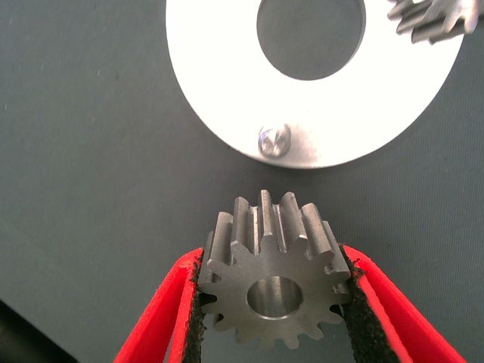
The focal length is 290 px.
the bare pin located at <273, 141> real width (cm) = 1.7
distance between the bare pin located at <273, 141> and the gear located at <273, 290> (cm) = 8.4
